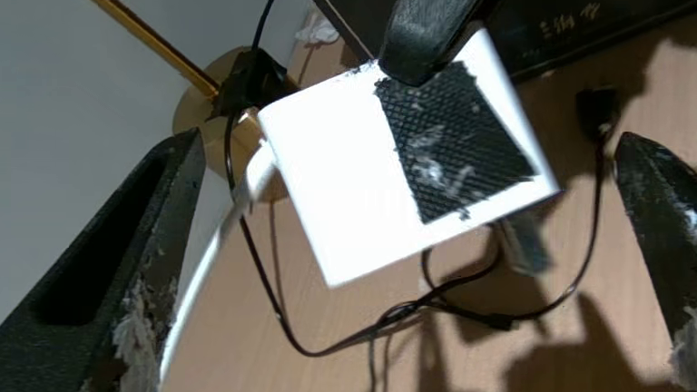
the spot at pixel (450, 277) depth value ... 45 cm
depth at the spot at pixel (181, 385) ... 56 cm
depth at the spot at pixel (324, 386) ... 46 cm
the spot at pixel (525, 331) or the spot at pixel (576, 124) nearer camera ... the spot at pixel (525, 331)
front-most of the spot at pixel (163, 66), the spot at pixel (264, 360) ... the spot at pixel (264, 360)
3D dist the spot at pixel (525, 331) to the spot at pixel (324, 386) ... 17 cm
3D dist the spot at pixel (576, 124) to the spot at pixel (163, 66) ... 40 cm
